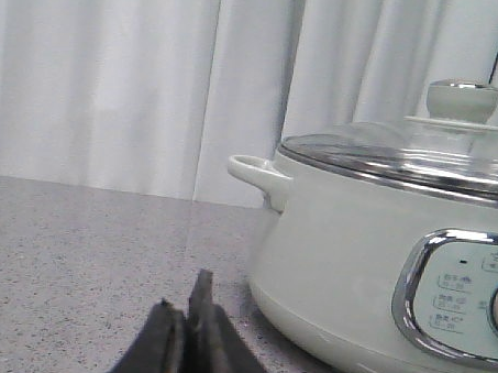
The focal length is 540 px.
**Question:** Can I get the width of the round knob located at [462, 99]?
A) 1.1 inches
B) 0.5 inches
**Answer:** A) 1.1 inches

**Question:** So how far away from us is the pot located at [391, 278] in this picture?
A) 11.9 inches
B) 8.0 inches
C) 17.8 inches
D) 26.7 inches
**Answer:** A) 11.9 inches

